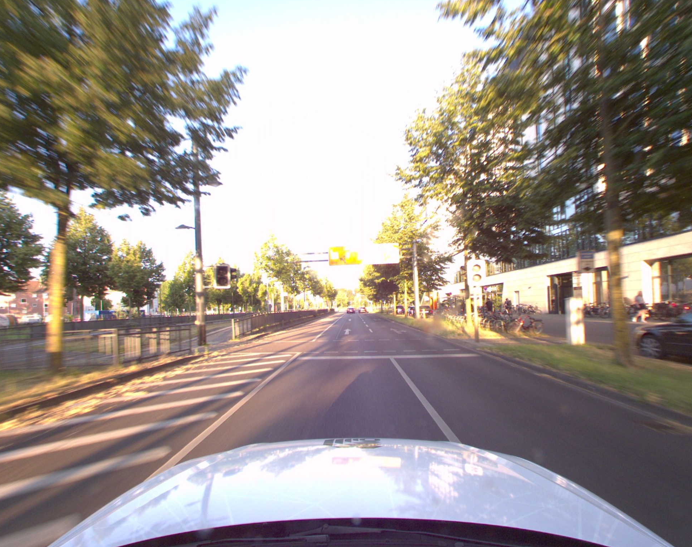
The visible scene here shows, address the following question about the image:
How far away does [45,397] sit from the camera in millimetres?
5474

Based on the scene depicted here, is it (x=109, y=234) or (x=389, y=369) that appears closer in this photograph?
(x=389, y=369)

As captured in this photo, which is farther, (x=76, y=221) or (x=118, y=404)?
(x=76, y=221)

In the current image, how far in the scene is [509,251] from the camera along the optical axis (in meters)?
16.0

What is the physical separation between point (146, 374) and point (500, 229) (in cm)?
1509

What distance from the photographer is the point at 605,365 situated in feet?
20.8

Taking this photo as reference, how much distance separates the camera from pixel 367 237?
3749 cm

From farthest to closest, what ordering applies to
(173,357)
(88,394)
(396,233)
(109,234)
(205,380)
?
(109,234)
(396,233)
(173,357)
(205,380)
(88,394)

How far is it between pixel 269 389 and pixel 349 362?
3.33 m

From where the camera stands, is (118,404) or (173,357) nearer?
(118,404)

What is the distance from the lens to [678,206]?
25.2 feet

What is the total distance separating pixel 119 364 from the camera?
8246mm

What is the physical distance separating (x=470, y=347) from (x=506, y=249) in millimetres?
6319

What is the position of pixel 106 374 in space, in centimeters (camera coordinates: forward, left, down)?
(729, 512, 214)

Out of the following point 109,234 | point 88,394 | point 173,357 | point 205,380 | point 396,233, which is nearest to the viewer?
point 88,394

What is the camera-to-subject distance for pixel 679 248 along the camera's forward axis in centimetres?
1985

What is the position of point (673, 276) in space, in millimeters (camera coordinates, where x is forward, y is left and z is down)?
(20790, -19596, 249)

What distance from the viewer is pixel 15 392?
5.86 meters

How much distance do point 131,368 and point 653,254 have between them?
2773 centimetres

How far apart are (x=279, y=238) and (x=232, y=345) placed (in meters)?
14.3

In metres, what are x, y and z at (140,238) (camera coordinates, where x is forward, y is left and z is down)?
(48.50, 28.25, -4.65)

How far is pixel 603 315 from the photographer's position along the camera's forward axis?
23.1 meters

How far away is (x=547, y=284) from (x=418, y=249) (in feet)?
41.2
